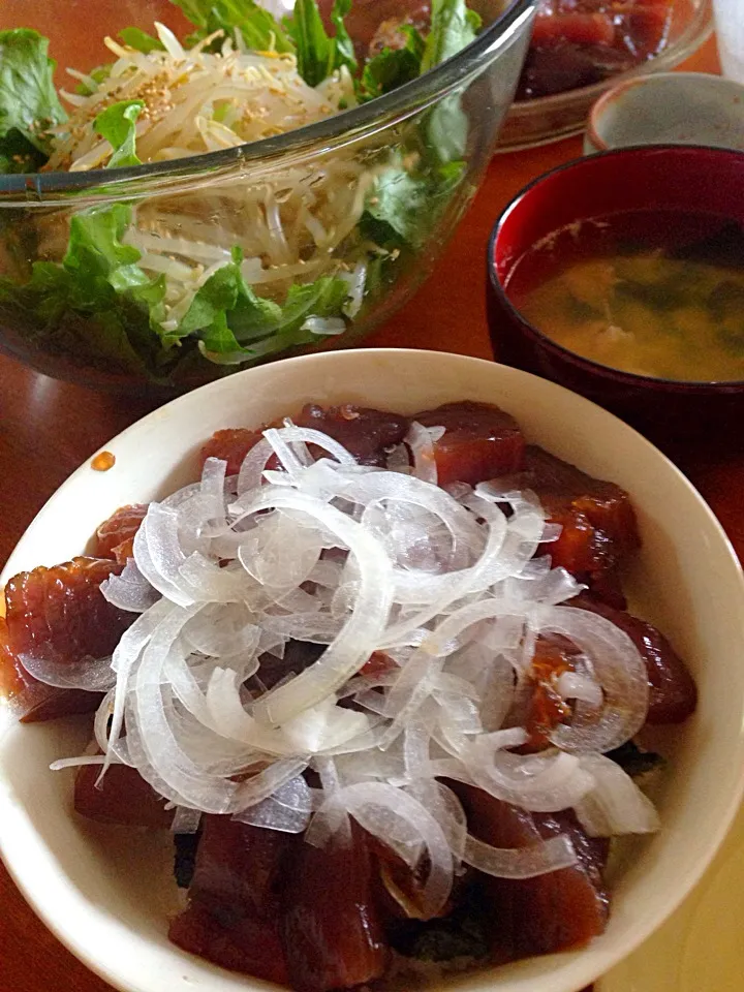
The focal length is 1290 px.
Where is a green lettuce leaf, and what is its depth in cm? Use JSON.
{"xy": [256, 314], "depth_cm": 35.7}
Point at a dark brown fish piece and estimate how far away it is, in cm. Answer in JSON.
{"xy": [544, 895], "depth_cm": 26.3}
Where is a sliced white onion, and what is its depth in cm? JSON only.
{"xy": [520, 858], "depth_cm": 26.7}
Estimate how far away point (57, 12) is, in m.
0.483
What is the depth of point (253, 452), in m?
0.335
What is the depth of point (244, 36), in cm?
46.2
